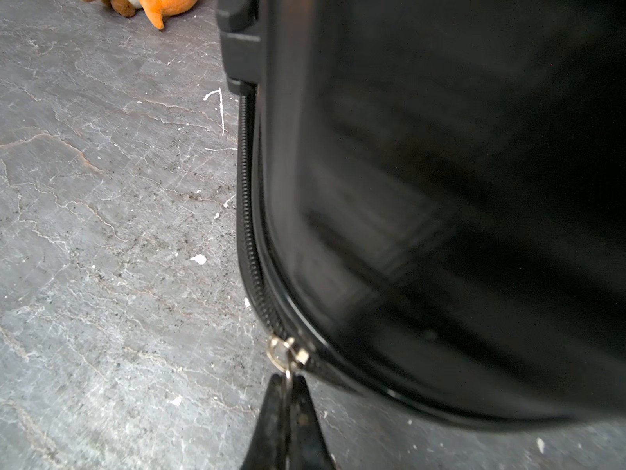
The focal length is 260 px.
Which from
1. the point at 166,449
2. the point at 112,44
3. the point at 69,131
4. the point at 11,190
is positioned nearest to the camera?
the point at 166,449

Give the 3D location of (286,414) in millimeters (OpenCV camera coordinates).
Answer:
(-8, 51, 80)

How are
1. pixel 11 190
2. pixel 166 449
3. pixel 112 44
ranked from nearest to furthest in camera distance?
1. pixel 166 449
2. pixel 11 190
3. pixel 112 44

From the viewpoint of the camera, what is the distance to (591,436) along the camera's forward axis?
0.18 meters

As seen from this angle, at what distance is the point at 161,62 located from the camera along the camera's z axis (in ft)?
0.97

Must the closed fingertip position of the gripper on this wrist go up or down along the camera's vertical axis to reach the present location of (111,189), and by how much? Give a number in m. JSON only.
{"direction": "up", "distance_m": 0.087}

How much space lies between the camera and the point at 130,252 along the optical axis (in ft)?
0.64

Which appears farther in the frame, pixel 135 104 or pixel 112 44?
pixel 112 44

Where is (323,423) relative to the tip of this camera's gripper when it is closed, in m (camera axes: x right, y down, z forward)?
(0.012, 0.059, 0.070)

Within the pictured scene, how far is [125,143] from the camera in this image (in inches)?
9.45

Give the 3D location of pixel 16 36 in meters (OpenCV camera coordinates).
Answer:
(-0.358, -0.223, 0.290)

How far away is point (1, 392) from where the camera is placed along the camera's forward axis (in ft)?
0.48

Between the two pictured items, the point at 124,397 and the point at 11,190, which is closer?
the point at 124,397

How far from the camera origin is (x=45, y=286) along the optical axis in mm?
177

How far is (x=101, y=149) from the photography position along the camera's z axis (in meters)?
0.23

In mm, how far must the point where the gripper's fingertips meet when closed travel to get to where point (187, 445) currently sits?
110

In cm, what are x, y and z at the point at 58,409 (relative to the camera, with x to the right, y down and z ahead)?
(-15.5, 9.9, 14.9)

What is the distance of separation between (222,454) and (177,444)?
28 millimetres

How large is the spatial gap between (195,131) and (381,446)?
28.5cm

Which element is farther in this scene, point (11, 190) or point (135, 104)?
point (135, 104)

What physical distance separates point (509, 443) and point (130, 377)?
0.24 metres

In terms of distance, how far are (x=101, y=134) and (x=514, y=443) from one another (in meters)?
0.40

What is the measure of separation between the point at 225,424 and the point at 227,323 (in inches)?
2.21

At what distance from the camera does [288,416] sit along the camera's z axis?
80 mm

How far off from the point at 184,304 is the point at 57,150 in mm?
193

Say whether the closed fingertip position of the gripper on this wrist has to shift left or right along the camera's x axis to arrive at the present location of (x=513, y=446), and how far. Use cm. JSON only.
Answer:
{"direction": "right", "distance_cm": 13.2}

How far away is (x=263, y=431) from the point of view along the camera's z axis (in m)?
0.07
